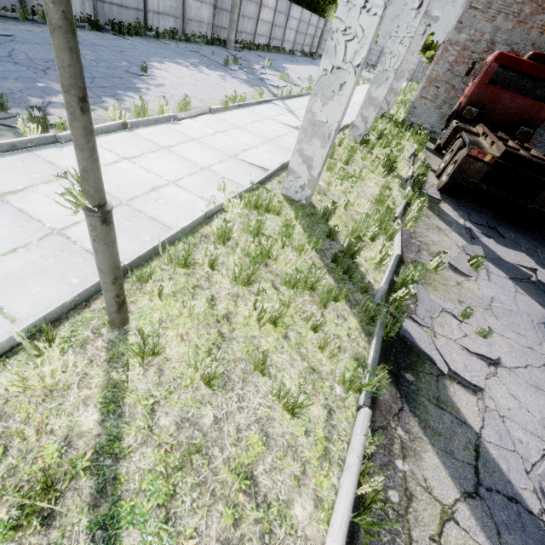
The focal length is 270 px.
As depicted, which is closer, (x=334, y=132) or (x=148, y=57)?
(x=334, y=132)

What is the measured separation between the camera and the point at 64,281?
2838 millimetres

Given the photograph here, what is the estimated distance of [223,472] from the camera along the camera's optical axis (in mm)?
2049

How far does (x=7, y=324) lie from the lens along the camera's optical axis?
2395mm

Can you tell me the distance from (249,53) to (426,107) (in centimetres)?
1391

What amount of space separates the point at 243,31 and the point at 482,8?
16.8 meters

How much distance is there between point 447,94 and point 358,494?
18.0m

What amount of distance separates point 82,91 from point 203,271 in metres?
2.28

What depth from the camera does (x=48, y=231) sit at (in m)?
3.26

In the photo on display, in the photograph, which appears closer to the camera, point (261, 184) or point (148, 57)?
point (261, 184)

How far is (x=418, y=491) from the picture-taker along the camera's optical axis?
90.5 inches

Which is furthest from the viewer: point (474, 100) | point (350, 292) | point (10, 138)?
point (474, 100)

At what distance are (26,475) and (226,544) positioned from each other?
4.52 ft

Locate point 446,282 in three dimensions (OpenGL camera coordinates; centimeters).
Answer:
(305, -17, -477)

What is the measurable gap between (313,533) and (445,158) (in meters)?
10.9

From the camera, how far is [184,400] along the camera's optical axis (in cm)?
233

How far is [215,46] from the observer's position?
18.2 metres

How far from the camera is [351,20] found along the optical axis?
146 inches

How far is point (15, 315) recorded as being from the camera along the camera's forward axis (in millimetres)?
2465

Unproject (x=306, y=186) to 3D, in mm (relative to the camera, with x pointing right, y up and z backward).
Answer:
(665, 1666, -5254)

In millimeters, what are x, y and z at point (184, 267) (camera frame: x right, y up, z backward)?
(-1094, 58, -3383)

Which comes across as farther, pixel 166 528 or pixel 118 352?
pixel 118 352

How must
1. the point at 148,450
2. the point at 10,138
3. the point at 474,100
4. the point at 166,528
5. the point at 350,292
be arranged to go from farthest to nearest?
the point at 474,100
the point at 10,138
the point at 350,292
the point at 148,450
the point at 166,528
